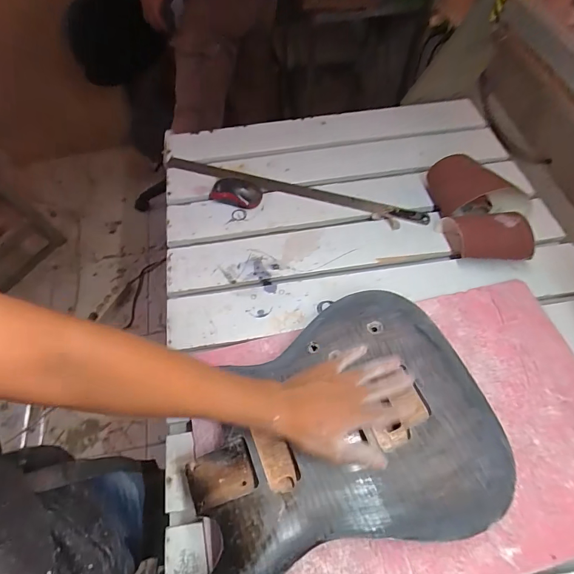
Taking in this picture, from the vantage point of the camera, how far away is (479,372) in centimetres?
54.6

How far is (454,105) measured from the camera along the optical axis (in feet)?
2.77

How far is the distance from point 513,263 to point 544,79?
18.54 inches

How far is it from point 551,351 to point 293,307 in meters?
0.37

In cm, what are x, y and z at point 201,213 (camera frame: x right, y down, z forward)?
(-16.2, -14.0, 70.1)

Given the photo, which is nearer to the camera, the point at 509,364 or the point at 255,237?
the point at 509,364

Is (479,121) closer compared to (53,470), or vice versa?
(53,470)

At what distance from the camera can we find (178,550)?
45.2 cm

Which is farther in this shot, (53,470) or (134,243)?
(134,243)

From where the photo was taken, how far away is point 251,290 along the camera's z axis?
620mm

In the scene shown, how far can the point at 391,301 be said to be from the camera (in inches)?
21.79

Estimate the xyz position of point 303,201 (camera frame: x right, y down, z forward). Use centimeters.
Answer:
(3.0, -16.4, 71.5)

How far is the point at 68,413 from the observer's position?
124.3cm

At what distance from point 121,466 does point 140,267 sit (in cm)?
112.7

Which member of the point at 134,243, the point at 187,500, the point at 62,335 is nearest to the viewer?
the point at 62,335

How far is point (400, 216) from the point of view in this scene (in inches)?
27.03

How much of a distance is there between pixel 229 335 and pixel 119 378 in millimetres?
262

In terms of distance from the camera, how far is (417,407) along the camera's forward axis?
18.79 inches

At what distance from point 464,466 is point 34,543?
0.43 metres

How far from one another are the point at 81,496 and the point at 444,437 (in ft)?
1.41

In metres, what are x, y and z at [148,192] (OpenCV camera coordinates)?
(-0.634, -0.435, 1.675)

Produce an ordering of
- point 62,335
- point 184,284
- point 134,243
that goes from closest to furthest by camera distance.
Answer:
point 62,335 < point 184,284 < point 134,243

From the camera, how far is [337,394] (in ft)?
1.50
